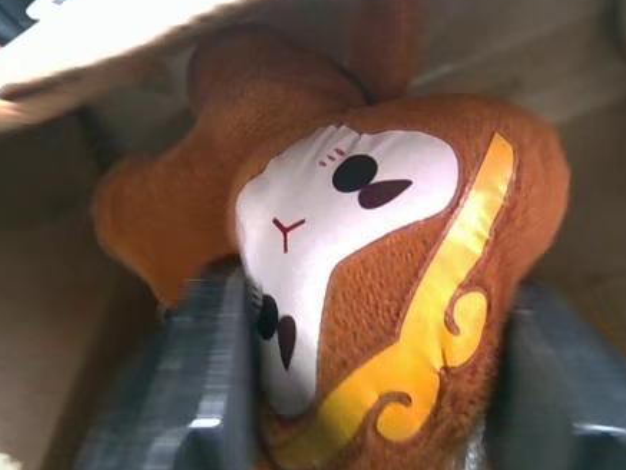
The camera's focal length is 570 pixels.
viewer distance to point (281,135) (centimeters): 10.0
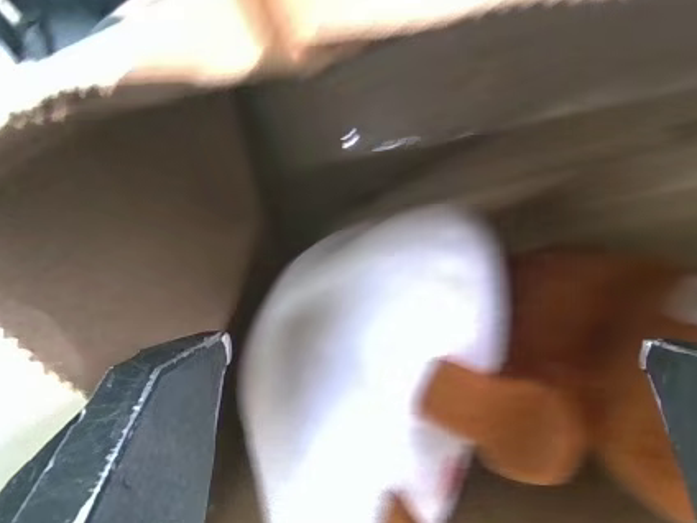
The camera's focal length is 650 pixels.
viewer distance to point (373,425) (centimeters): 13.5
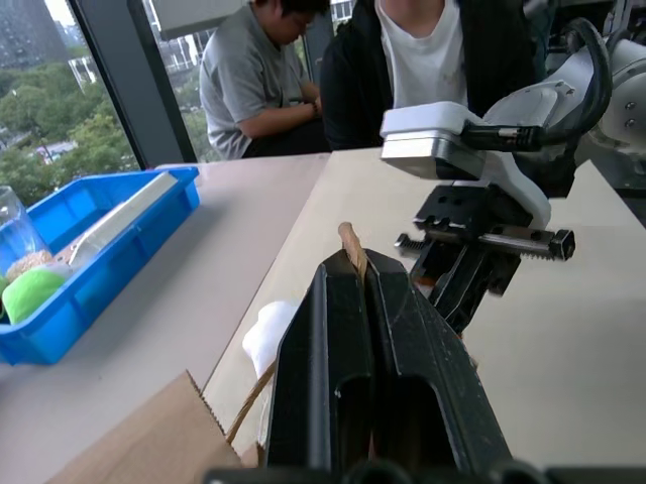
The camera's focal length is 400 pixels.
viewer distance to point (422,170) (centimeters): 20.3
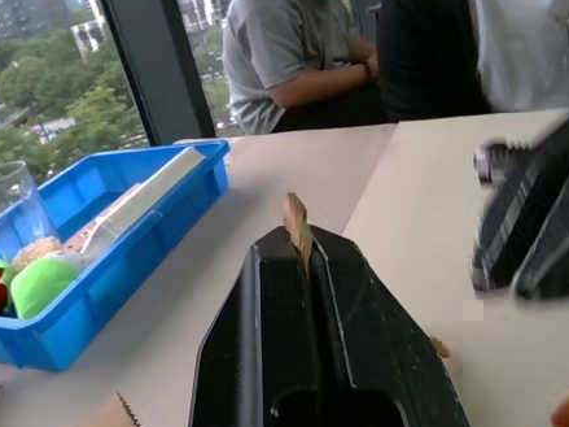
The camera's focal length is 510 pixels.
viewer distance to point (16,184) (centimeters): 47.7
